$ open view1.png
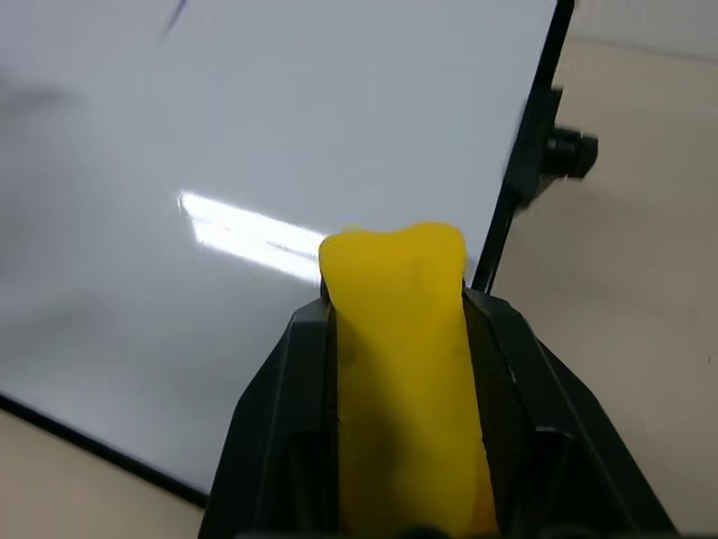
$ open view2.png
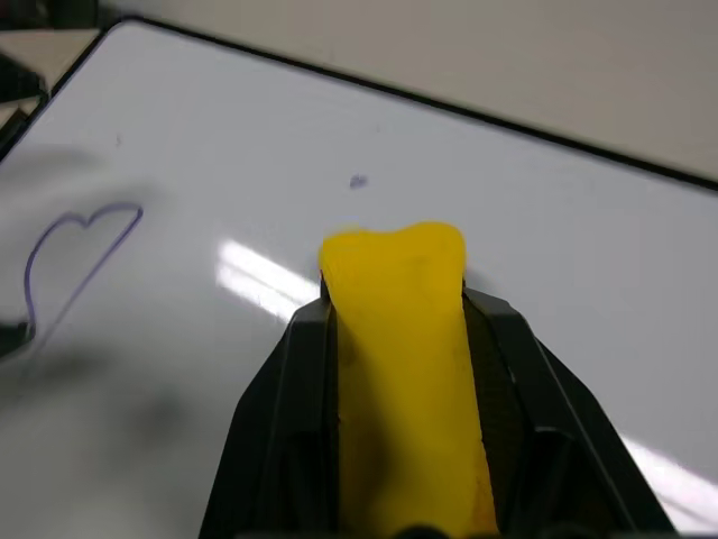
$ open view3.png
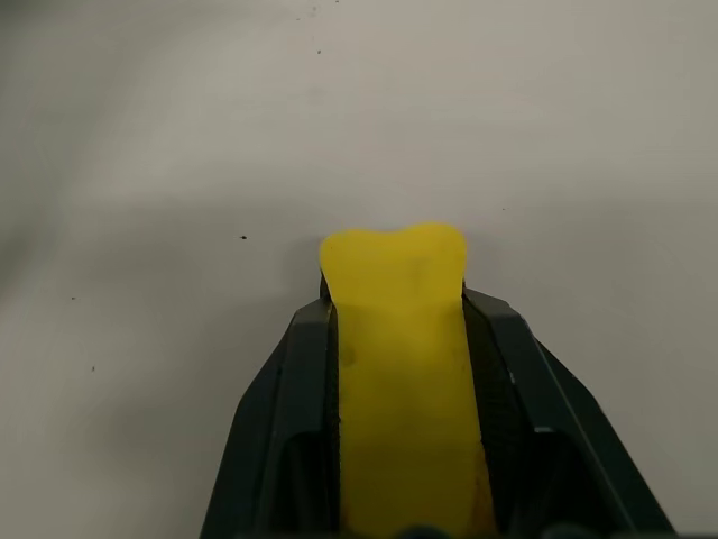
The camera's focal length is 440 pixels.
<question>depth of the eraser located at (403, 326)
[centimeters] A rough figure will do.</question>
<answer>9 cm</answer>
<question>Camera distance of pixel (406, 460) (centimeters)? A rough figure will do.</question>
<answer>8 cm</answer>
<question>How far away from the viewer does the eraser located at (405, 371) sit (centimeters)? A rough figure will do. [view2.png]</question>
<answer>9 cm</answer>
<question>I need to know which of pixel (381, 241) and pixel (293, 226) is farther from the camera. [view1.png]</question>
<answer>pixel (293, 226)</answer>
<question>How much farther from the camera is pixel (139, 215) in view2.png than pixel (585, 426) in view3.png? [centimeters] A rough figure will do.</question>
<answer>9 cm</answer>
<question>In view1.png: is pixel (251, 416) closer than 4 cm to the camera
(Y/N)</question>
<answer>N</answer>
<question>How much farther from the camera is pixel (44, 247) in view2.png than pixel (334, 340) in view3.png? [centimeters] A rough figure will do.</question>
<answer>7 cm</answer>
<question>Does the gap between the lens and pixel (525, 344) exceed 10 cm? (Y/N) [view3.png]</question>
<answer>N</answer>
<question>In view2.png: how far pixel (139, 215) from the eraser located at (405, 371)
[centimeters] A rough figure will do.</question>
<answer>12 cm</answer>
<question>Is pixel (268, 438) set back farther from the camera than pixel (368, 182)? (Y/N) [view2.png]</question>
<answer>N</answer>
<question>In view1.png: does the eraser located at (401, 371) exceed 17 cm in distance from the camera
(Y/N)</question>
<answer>N</answer>
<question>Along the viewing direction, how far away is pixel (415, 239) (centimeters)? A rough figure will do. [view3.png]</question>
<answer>10 cm</answer>
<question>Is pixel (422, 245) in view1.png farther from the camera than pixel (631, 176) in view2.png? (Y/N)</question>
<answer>N</answer>
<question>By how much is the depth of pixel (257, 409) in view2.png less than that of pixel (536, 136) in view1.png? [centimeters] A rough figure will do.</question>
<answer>5 cm</answer>
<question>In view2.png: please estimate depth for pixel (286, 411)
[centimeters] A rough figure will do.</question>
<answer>6 cm</answer>
